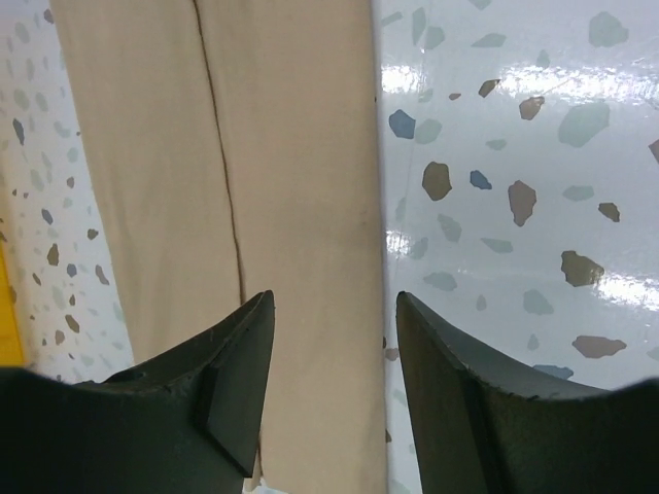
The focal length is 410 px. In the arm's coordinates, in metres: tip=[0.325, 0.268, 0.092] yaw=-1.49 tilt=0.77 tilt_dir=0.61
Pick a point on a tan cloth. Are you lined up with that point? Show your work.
Tan cloth: pixel (291, 86)
Spot straight below the gripper: (401, 256)
Offset right in the image ~ -0.063 m
Offset up in the image ~ 0.090 m
Image right, in the arm's axes = (cos(yaw), sin(yaw)) = (cos(-1.49), sin(-1.49)) = (0.081, -0.997)
Image up, in the arm's axes = (-sin(yaw), cos(yaw)) = (0.997, 0.081)
Move = offset right * image right + offset up * image up = -0.063 * (0.081, -0.997) + 0.090 * (0.997, 0.081) = (0.085, 0.070) m
Goal = tip + move = (0.325, 0.268) + (0.085, 0.070) = (0.410, 0.338) m
Length of the move = sqrt(0.085**2 + 0.070**2) = 0.110 m
Lined up (within 0.02 m)? 0.110 >= 0.02, so no
